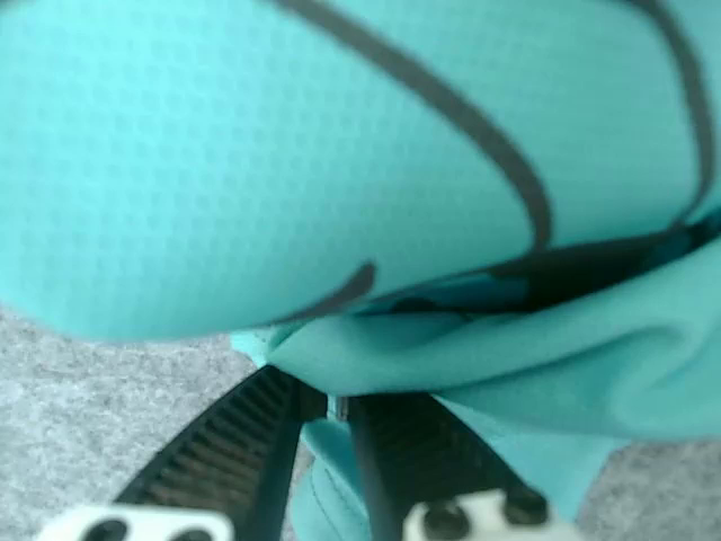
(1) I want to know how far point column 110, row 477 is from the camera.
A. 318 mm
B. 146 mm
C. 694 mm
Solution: B
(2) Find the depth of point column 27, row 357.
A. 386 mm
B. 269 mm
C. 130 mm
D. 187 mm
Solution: C
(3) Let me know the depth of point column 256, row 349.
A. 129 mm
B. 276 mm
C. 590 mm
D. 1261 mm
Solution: A
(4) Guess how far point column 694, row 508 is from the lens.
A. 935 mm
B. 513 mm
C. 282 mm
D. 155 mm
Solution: D
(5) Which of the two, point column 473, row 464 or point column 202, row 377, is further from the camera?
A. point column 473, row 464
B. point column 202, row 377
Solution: B
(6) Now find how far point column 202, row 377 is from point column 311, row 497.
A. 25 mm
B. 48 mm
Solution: B
